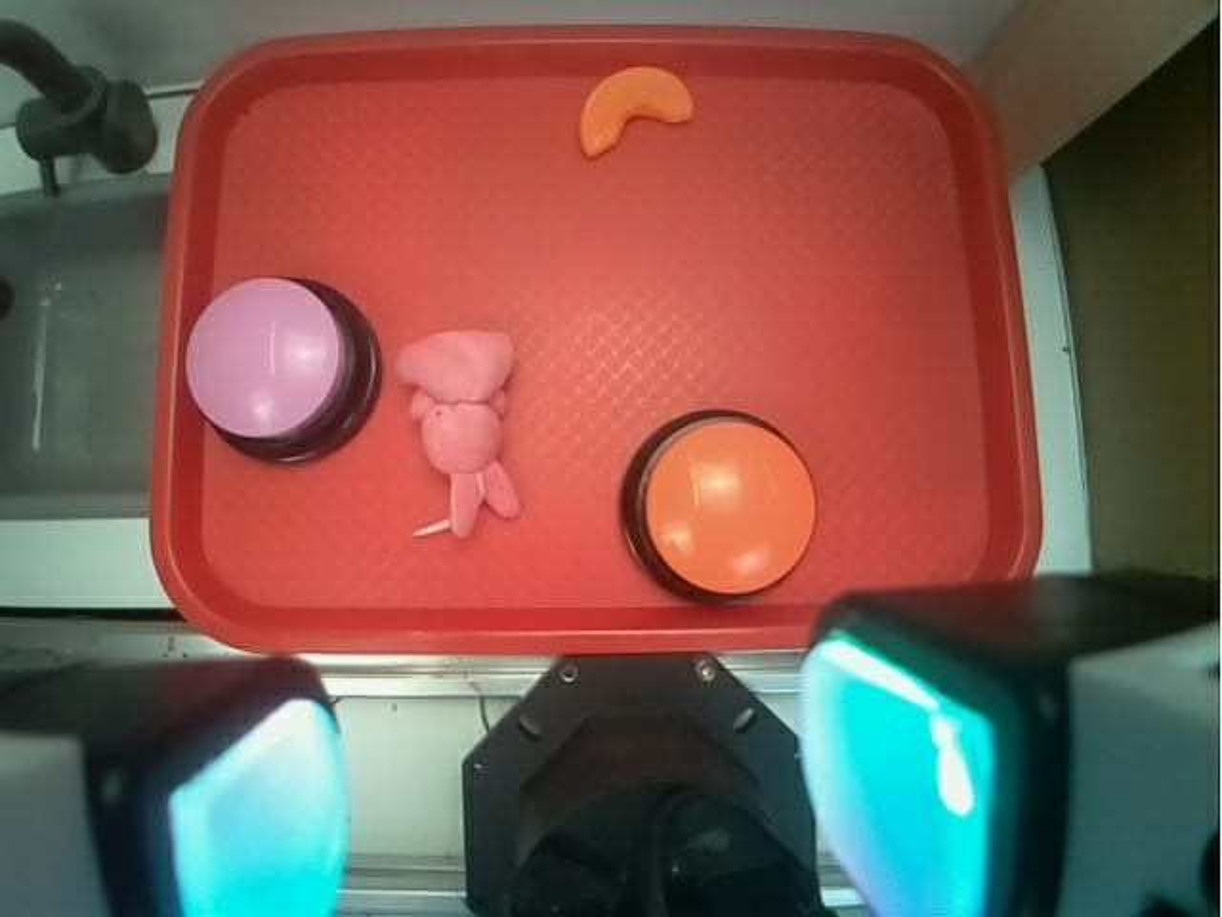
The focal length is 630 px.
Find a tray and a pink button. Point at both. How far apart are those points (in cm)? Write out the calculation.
Tray: at (898, 230), depth ≈ 31.5 cm
Pink button: at (272, 356), depth ≈ 27.2 cm
Gap in the image plane ≈ 30.7 cm
Depth gap = 31.5 - 27.2 = 4.3 cm
Total distance = √(gap in the image plane² + depth gap²) = √(30.7² + 4.3²) = 31.0 cm
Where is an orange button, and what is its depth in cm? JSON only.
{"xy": [726, 505], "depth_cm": 26.3}
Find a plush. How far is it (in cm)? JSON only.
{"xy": [459, 425], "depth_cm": 26.9}
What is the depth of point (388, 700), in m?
0.292
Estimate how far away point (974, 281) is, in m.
0.312
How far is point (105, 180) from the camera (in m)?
0.319
